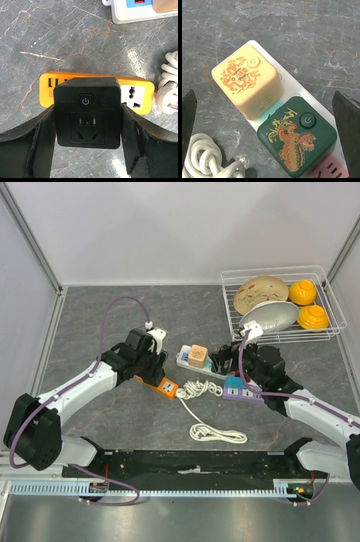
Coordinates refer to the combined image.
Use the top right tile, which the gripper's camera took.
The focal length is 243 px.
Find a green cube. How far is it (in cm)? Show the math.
Location: (296, 137)
Opposite edges: (275, 158), (320, 114)
Span in pixels = sqrt((320 - 275)^2 + (158 - 114)^2) = 63 px
Real span ≈ 5.6 cm
Distance = focal length * real span / span in pixels = 243 * 5.6 / 63 = 21.6 cm
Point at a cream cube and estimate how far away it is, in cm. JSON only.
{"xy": [246, 79], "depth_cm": 25.1}
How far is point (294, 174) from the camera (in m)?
0.201
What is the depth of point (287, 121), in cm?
22.2
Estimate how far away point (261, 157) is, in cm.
29.5
